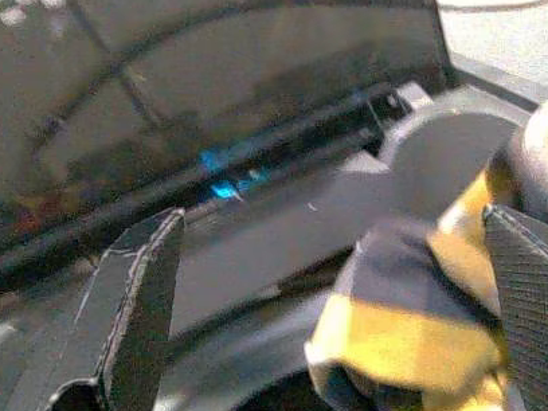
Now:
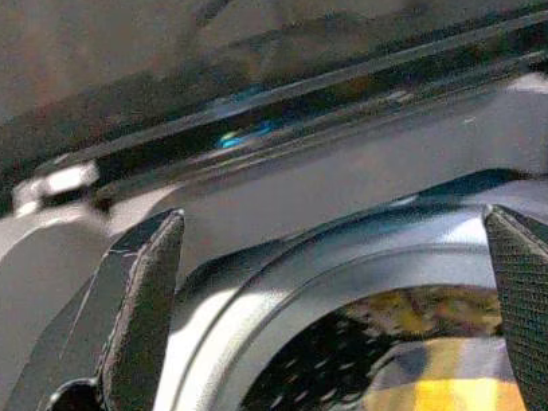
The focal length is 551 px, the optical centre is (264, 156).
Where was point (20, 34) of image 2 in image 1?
out of view
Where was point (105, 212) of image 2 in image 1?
out of view
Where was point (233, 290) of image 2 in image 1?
hidden
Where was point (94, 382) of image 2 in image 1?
on the gripper
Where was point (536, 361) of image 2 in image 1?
on the gripper
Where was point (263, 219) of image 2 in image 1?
hidden
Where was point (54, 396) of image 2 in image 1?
on the gripper
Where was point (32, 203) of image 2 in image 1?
out of view
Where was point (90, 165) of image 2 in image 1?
out of view
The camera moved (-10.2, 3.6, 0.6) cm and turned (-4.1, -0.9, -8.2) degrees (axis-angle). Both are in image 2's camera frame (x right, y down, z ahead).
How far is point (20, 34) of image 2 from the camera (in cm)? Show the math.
Match in image 1: out of view, so can't triangulate
Estimated depth: about 27.6 cm
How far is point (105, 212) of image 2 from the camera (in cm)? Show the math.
Match in image 1: out of view, so can't triangulate
Estimated depth: about 31.6 cm
